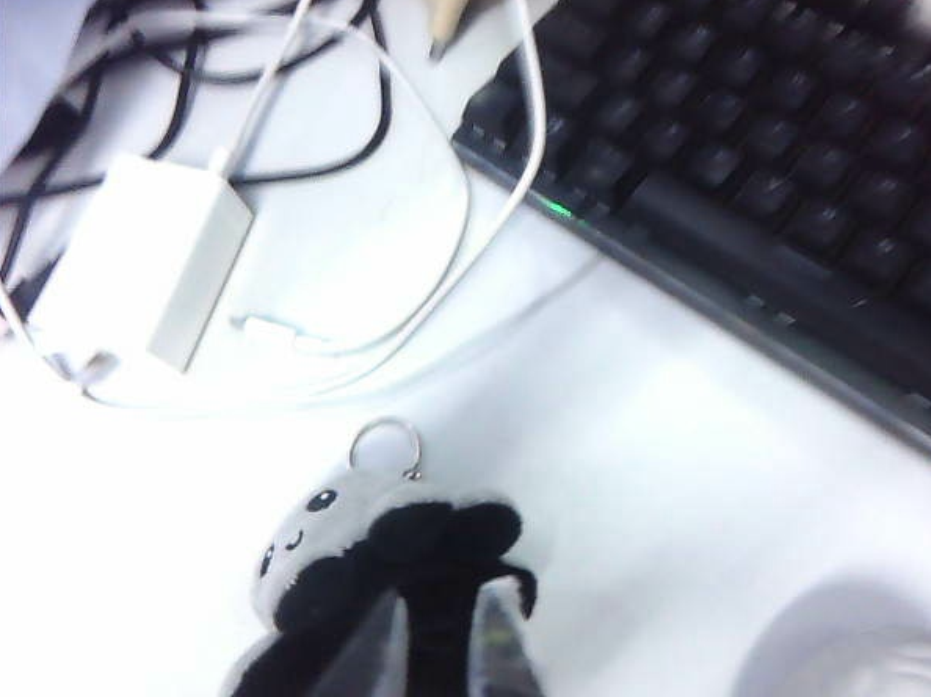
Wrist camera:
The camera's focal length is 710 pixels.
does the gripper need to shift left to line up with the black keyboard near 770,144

no

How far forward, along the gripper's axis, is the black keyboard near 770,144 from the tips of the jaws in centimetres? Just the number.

16.9

